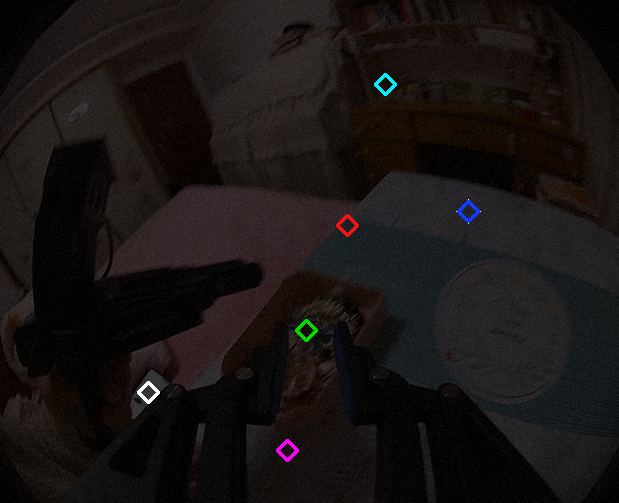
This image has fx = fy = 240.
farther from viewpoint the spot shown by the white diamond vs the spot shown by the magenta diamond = spot shown by the white diamond
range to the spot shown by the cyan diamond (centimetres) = 107
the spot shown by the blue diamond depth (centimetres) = 36
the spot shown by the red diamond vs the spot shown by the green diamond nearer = spot shown by the green diamond
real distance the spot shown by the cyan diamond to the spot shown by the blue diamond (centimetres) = 126
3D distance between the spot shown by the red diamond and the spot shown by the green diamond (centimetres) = 23
